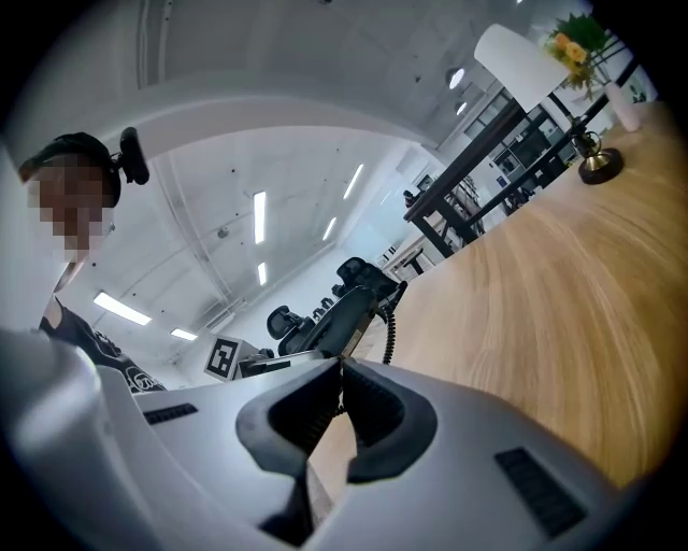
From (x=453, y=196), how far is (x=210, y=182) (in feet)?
10.968

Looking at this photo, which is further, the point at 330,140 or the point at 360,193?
the point at 360,193

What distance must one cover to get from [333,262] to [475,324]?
19.889 feet

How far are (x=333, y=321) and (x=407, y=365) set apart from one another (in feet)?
0.784

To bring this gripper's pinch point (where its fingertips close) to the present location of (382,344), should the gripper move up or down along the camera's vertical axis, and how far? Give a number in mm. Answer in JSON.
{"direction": "down", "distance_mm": 169}

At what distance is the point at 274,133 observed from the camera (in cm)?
214.2

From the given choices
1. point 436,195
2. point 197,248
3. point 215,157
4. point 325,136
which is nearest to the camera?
point 436,195

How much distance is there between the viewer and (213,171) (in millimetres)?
1810

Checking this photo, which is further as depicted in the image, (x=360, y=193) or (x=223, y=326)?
(x=360, y=193)

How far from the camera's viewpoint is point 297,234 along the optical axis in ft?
17.274

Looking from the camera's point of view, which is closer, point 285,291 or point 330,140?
point 330,140

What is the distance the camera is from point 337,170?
433.6 cm

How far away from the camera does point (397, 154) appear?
13.214 feet

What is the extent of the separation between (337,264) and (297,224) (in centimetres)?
216.7

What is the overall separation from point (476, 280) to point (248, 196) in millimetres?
3614

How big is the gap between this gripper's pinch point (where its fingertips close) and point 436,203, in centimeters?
79.2

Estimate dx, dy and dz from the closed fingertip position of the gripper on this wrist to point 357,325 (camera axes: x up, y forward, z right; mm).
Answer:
(-12, 106, 25)

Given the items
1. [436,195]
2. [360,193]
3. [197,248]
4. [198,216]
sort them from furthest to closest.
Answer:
[360,193] > [197,248] > [198,216] > [436,195]

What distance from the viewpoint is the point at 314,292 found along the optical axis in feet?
18.123

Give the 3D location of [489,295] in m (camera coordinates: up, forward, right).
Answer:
(-0.038, 0.268, 0.301)

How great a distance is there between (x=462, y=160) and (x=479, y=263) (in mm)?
434

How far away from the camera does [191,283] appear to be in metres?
2.761

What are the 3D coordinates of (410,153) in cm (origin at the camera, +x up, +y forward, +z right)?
(368.1, 395.3, 197.6)

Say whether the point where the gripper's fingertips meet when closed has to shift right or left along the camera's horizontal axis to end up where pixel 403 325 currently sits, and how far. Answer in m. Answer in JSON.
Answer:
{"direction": "right", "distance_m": 0.200}

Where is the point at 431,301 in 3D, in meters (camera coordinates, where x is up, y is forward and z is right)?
(-0.076, 0.461, 0.270)

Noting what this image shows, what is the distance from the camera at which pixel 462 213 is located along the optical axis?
4.771 ft

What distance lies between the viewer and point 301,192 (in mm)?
3935
